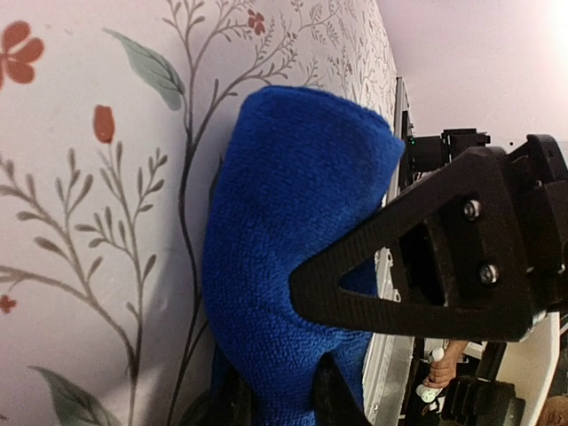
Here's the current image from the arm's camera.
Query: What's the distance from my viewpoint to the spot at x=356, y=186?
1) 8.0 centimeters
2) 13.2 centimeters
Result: 1)
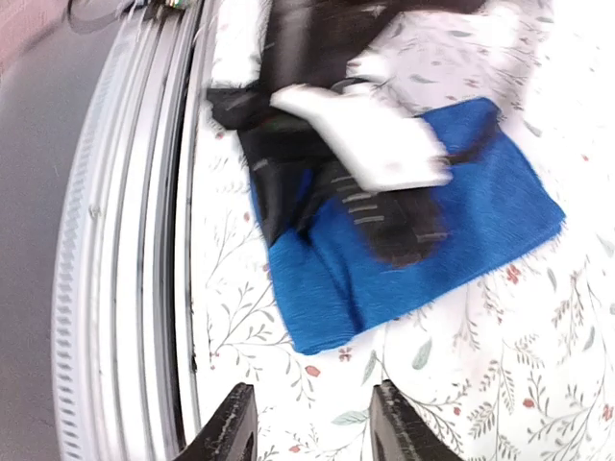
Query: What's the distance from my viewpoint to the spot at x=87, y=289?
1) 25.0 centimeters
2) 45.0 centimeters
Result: 1)
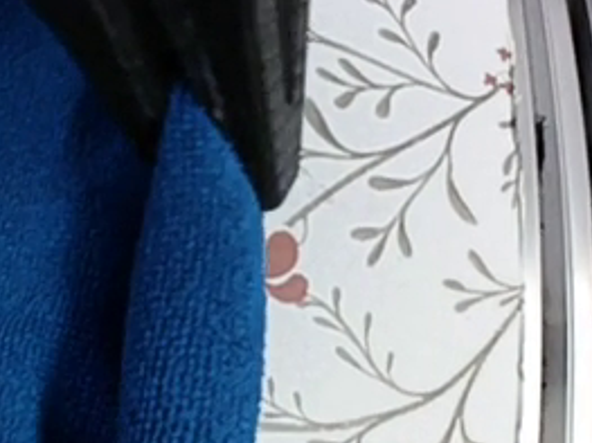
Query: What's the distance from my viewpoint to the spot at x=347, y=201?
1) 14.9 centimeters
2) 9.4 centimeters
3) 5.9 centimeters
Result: 1)
